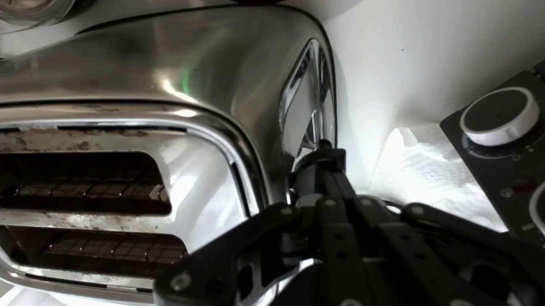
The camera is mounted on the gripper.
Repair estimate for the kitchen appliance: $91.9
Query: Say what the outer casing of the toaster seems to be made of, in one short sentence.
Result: The casing seems to be made of shiny metal, probably stainless steel.
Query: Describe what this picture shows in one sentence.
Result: A black robotic gripper reaches toward the end of a shiny metal toaster on a white surface, with a crumpled white paper-like item and a black panel with a round white-rimmed knob to the right.
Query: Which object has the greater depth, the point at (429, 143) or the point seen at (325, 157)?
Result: the point at (429, 143)
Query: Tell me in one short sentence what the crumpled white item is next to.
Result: The crumpled white item is next to the black panel with the round knob.
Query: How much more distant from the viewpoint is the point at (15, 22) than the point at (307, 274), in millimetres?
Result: 174 mm
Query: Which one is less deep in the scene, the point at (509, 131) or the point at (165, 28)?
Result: the point at (509, 131)
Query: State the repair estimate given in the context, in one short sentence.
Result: The repair estimate is $91.9.
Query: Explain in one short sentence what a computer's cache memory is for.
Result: Cache memory keeps frequently used data close to the processor so it can be accessed faster.
